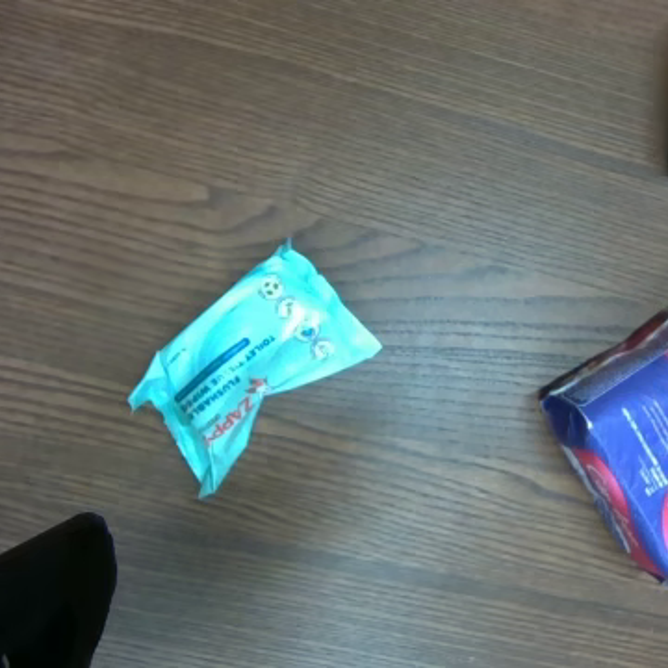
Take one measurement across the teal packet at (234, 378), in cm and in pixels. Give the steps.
Physical size ≈ 11.8 cm
Edge pixels: (171, 433), (335, 293)
Apparent size = sqrt((335 - 171)^2 + (433 - 293)^2) = 216 px
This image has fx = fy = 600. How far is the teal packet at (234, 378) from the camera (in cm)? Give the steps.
Depth = focal length * physical size / apparent size = 600 * 11.8 / 216 = 32.8 cm
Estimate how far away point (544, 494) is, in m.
0.373
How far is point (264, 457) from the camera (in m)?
0.347
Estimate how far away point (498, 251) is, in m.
0.382
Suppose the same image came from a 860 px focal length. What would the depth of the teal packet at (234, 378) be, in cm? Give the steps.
Depth = focal length * physical size / apparent size = 860 * 11.8 / 216 = 47.0 cm
